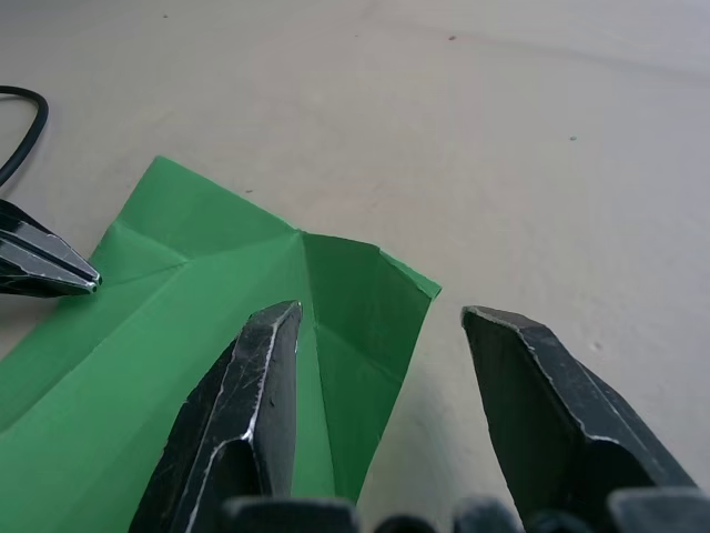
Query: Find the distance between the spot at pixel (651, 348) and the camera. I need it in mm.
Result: 104 millimetres
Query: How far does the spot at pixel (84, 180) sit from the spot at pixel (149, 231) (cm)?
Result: 6.8 centimetres
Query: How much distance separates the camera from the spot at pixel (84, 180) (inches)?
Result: 8.4 inches
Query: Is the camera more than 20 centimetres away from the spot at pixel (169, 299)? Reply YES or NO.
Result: NO
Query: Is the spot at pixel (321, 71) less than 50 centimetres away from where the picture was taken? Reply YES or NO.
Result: YES
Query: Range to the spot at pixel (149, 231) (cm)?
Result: 17.7 centimetres
